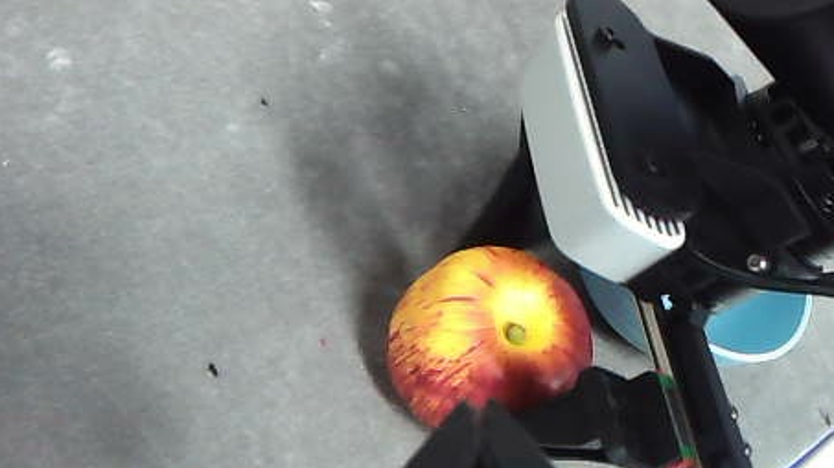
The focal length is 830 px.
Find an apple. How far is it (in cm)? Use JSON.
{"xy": [488, 327], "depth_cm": 28.7}
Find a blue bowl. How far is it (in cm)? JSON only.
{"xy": [757, 330], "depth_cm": 38.9}
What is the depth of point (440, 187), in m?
0.398
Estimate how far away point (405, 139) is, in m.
0.402
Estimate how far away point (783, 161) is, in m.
0.250
